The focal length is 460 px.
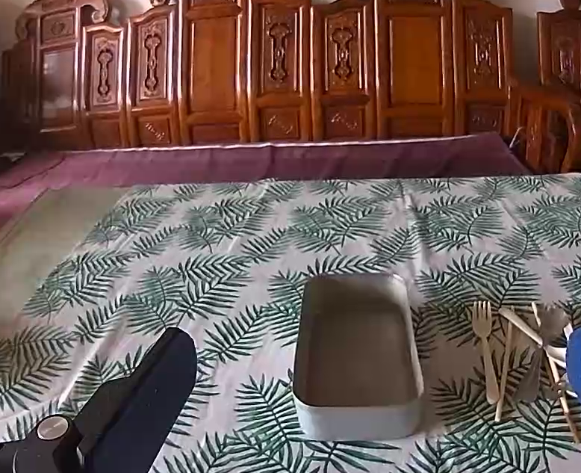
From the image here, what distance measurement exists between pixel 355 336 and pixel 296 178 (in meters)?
0.78

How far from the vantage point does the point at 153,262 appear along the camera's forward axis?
72.2 centimetres

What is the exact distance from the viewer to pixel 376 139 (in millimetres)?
1519

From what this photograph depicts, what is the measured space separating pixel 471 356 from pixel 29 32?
79.37 inches

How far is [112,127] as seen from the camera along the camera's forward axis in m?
1.66

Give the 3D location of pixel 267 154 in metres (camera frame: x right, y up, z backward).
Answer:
(-0.076, 0.258, -1.446)

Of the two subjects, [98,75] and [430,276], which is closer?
[430,276]

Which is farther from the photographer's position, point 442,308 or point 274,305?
point 274,305

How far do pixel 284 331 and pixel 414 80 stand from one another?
1.17 metres

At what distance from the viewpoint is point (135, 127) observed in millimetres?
1644

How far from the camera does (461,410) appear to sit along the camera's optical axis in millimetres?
418

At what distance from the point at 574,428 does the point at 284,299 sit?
393 mm

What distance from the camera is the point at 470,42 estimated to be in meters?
1.37

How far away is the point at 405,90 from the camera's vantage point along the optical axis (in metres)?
1.46

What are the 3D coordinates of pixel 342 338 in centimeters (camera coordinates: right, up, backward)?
(5.9, -12.1, -53.4)

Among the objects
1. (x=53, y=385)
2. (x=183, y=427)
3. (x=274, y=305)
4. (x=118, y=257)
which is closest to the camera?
(x=183, y=427)

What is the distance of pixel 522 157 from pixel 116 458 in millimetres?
1414

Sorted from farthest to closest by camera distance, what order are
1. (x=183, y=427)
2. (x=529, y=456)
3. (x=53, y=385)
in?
(x=53, y=385) → (x=183, y=427) → (x=529, y=456)

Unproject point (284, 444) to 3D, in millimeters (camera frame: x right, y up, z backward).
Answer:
(-13, -201, -415)

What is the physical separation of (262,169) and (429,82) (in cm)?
64.4

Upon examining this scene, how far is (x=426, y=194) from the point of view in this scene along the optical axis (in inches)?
33.40

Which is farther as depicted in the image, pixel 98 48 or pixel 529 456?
pixel 98 48

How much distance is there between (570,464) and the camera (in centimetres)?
33.1
